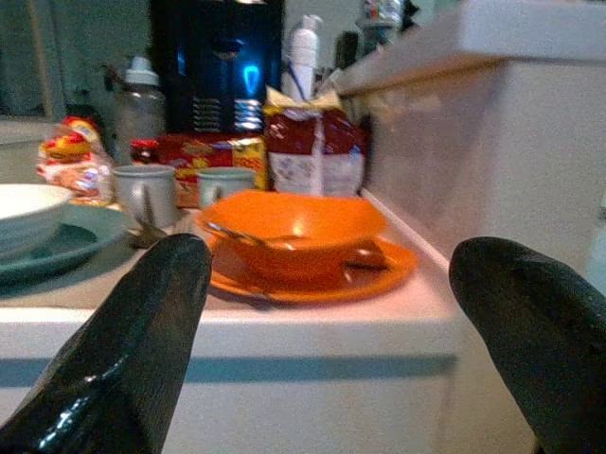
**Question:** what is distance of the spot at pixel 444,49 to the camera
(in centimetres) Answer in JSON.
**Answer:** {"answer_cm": 27.1}

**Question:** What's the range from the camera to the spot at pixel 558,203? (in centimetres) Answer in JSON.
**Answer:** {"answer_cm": 27.3}

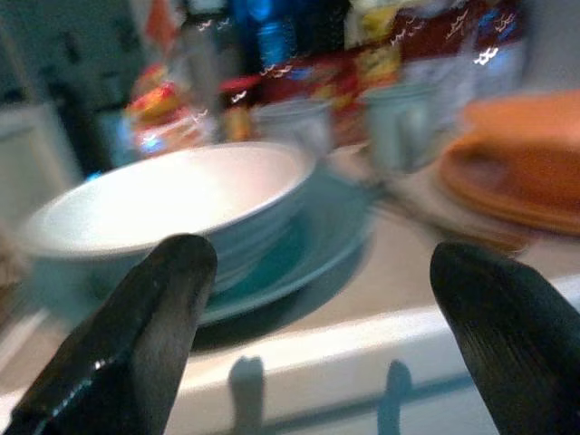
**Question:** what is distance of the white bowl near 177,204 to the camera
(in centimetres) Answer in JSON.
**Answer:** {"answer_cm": 27.8}

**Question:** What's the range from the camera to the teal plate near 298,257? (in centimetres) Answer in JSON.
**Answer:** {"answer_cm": 23.8}

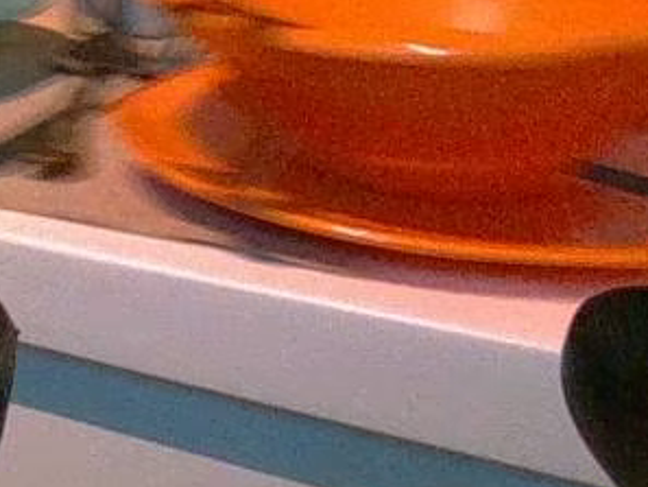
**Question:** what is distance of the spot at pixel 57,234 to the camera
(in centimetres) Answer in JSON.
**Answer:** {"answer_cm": 23.2}

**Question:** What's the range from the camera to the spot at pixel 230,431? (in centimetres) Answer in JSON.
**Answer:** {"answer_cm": 25.1}

